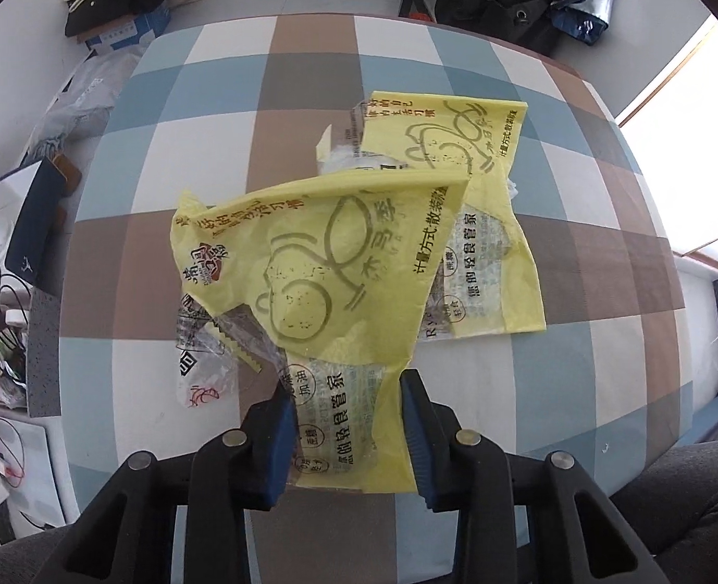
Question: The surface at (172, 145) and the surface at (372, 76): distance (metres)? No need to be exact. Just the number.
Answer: 0.13

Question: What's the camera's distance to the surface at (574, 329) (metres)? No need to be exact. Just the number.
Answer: 0.15

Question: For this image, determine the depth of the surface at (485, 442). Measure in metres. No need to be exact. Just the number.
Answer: 0.07

